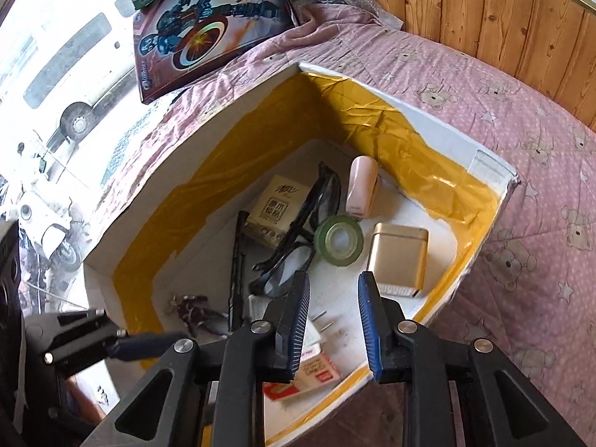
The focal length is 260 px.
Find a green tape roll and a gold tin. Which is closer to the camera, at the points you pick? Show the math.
Green tape roll: pixel (339, 239), depth ≈ 22.7 cm
Gold tin: pixel (398, 254), depth ≈ 19.6 cm
Depths: 19.6 < 22.7
Closer: gold tin
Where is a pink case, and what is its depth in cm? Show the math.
Location: (361, 188)
Opposite edges: (348, 185), (374, 190)
Size in the image = √((374 - 348)² + (190 - 185)²) = 26 px
Physical size ≈ 2.5 cm
Distance = focal length × physical size / size in the image = 260 × 2.5 / 26 = 25.0 cm
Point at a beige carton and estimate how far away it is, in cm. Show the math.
Location: (278, 208)
Opposite edges: (257, 240), (293, 180)
Size in the image = √((293 - 257)² + (240 - 180)²) = 70 px
Physical size ≈ 7.4 cm
Distance = focal length × physical size / size in the image = 260 × 7.4 / 70 = 27.5 cm
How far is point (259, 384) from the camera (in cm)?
5.7
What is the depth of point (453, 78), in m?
0.358
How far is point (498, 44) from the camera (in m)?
0.329
